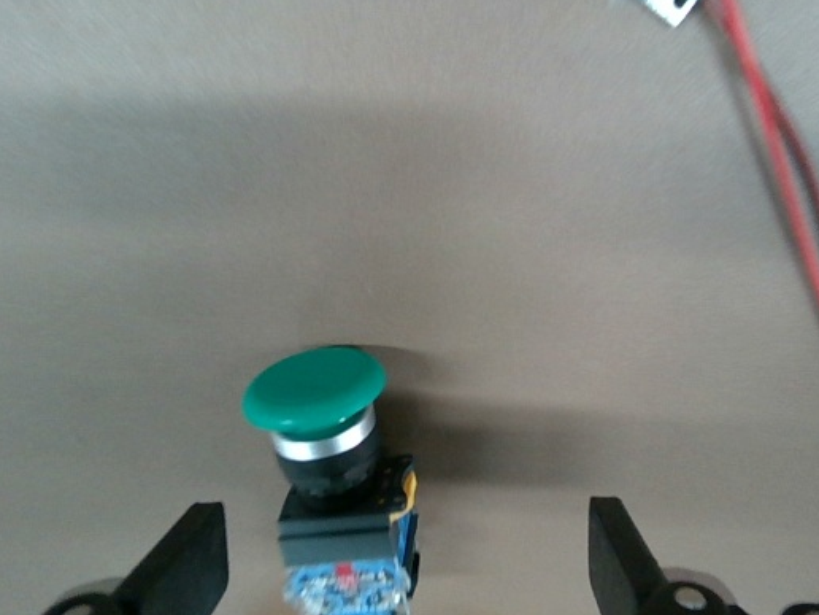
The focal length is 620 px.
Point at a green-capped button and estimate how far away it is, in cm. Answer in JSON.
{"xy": [308, 396], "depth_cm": 16.5}
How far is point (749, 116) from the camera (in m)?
0.159
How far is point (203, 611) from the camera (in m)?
0.137
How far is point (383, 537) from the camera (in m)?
0.171
